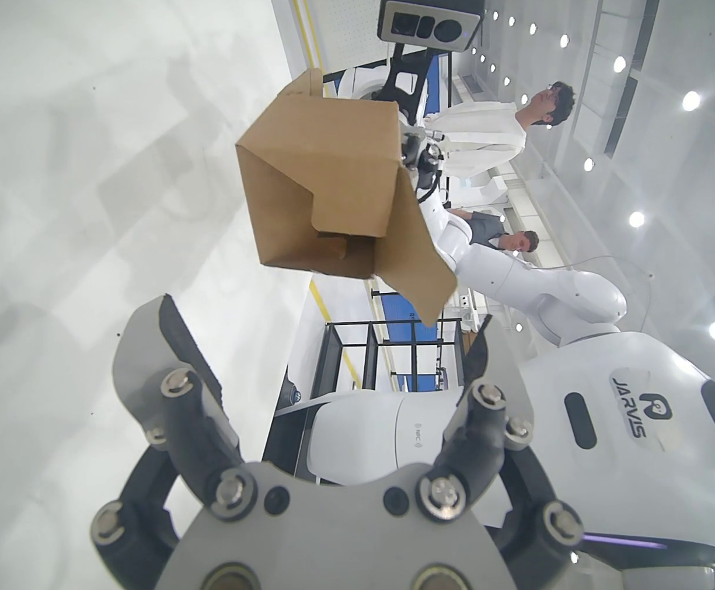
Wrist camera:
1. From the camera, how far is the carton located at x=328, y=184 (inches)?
5.5 in
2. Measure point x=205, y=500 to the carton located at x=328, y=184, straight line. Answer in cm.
13.2 cm
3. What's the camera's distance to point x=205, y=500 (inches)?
2.1 in
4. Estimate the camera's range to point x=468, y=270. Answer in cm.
56.9 cm
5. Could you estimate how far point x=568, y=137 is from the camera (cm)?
440.4 cm
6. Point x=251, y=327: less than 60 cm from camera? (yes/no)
Yes
